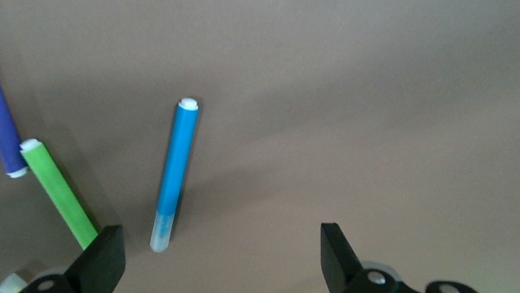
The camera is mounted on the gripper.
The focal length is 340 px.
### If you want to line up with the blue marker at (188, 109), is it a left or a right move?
left

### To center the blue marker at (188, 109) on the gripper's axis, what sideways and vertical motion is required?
3.1 cm to the left and 4.9 cm up

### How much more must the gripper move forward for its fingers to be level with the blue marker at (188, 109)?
approximately 9.3 cm

